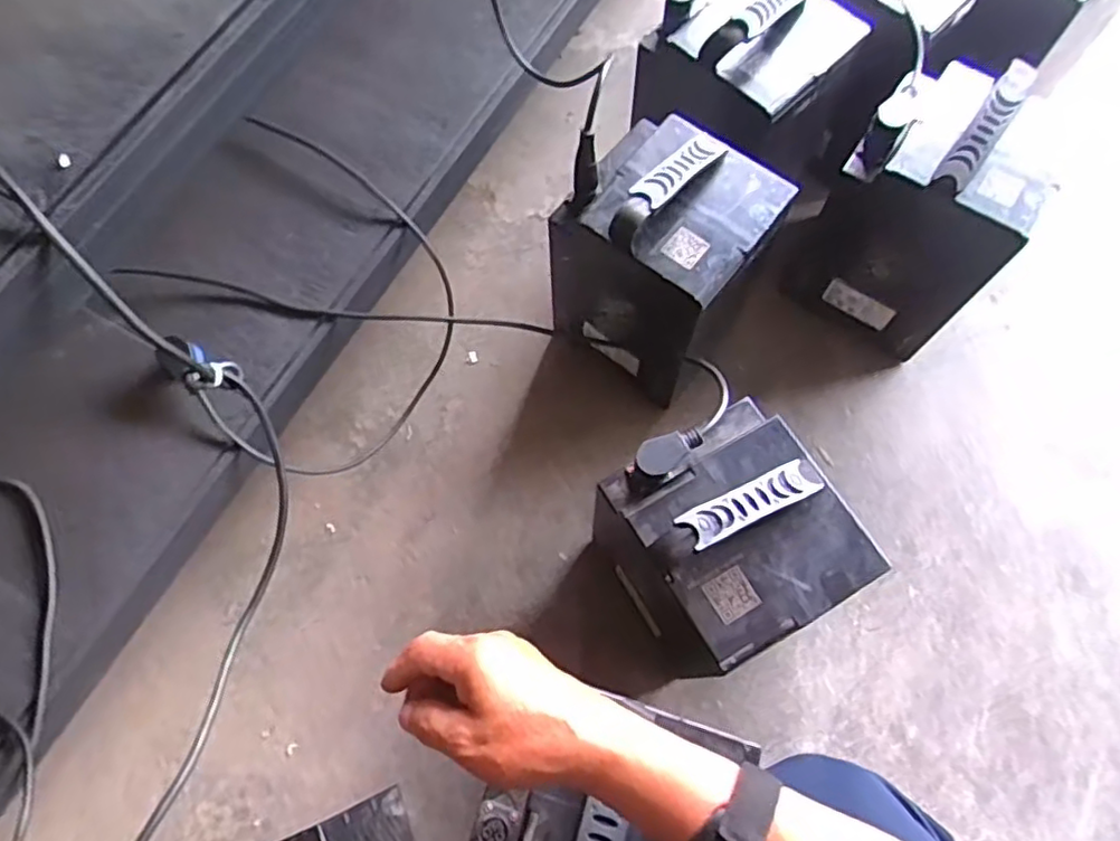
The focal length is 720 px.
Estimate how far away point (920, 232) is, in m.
0.707
